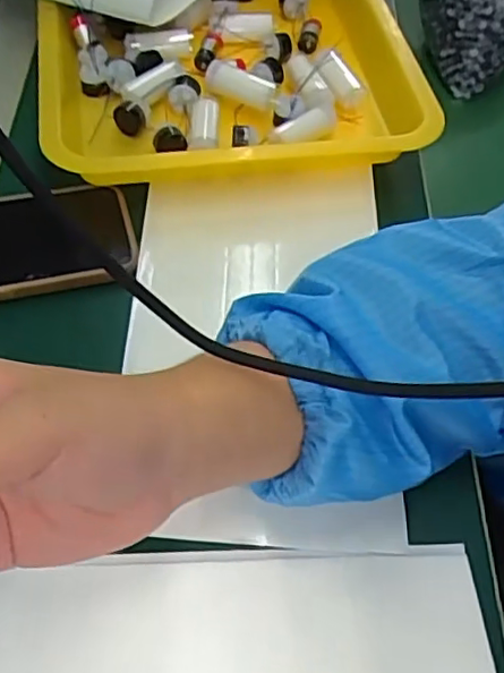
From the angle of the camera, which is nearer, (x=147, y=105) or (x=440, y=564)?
(x=440, y=564)

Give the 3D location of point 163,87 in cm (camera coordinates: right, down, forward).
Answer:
(-6.2, -17.3, 48.4)

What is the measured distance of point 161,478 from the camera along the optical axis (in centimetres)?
25.1

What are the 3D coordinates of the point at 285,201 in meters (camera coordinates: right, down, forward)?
(0.022, -0.090, 0.466)

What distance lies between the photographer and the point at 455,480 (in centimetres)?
34.7

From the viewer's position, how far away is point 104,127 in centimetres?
48.3

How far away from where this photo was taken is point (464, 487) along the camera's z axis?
1.138ft

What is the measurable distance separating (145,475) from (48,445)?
0.149ft

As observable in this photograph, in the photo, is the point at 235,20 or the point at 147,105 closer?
the point at 147,105

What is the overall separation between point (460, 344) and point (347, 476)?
8.1 cm

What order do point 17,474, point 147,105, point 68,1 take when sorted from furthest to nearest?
point 68,1, point 147,105, point 17,474

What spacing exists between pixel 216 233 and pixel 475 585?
262 mm

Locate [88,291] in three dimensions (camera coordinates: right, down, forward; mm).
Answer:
(-100, -27, 414)

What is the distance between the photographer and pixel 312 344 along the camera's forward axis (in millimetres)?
285

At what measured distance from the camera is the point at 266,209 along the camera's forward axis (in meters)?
0.463

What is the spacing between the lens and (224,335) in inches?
12.79

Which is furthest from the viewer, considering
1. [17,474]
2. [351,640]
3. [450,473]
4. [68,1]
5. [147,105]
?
[68,1]

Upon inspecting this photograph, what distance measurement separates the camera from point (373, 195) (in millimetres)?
475

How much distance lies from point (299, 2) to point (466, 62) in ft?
4.810

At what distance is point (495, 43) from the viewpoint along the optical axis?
6.053ft

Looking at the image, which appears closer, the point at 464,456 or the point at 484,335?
the point at 484,335

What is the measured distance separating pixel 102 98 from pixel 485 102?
1630mm

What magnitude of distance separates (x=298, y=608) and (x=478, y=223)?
20.3 cm
